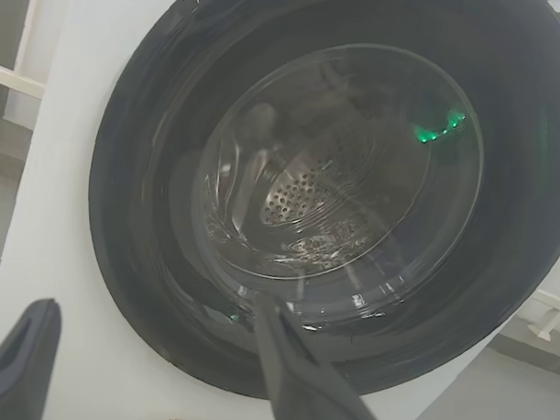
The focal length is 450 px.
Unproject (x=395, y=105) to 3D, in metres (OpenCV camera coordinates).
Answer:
(0.108, -0.100, 0.490)

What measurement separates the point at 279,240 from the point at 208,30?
0.259 metres

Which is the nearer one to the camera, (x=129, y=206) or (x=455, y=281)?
(x=129, y=206)

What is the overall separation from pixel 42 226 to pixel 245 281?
242 millimetres

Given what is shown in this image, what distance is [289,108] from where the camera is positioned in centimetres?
46.5

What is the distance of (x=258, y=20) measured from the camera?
37.9 cm

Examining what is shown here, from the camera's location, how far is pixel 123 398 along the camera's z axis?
1.755ft

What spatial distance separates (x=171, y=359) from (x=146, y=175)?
0.218 metres

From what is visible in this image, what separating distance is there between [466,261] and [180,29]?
0.391 m

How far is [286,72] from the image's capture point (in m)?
0.434

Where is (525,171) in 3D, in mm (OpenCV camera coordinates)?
(232, -34, 505)

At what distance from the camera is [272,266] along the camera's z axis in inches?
21.99

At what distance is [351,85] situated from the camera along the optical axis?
0.469 meters

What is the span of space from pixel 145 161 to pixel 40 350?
13.24 inches

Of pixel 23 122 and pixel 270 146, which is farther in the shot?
pixel 23 122

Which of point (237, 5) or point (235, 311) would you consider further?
point (235, 311)

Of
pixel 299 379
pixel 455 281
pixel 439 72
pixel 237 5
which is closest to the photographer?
pixel 299 379

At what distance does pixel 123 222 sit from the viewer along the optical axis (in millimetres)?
410

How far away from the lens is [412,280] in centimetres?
56.7

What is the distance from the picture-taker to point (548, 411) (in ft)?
5.002

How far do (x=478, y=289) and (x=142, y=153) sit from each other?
398mm

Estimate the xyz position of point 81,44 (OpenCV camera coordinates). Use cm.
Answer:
(-16.4, -14.0, 36.5)

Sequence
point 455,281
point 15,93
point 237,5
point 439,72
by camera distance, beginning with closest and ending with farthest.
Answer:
1. point 237,5
2. point 439,72
3. point 455,281
4. point 15,93
